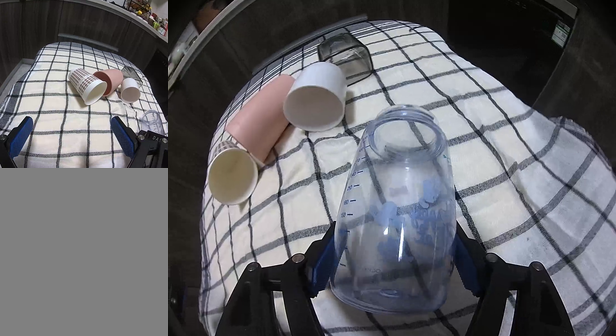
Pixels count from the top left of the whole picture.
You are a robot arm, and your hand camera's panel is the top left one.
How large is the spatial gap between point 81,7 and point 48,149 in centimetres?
89.3

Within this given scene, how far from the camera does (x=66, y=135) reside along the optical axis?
0.179 meters

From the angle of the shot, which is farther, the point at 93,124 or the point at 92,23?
the point at 92,23

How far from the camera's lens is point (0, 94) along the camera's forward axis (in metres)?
0.610

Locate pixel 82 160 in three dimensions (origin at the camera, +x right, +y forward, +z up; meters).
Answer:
(0.003, 0.149, -0.151)

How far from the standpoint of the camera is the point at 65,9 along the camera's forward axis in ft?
2.028

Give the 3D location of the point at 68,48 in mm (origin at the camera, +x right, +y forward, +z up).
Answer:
(-76, 462, 178)

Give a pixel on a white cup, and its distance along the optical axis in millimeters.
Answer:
(130, 91), 280 millimeters

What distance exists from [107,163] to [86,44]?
0.891 metres

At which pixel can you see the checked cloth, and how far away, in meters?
(57,109), 0.218 meters

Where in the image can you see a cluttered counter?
(152, 17)

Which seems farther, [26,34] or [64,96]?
[26,34]

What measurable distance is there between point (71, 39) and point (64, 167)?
90.3 cm

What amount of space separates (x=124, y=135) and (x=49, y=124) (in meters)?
0.162

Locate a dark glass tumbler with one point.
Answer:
(131, 74)

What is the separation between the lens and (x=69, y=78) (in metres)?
0.279

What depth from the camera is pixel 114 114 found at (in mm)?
257

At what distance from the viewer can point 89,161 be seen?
150 millimetres

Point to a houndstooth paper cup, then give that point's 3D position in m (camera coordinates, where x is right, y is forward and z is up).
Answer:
(86,85), at (0.006, 0.224, -0.004)

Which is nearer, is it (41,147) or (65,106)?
(41,147)

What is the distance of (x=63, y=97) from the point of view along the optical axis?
247mm

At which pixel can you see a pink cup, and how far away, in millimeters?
(111, 79), 249 millimeters

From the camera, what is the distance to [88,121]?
0.219 metres
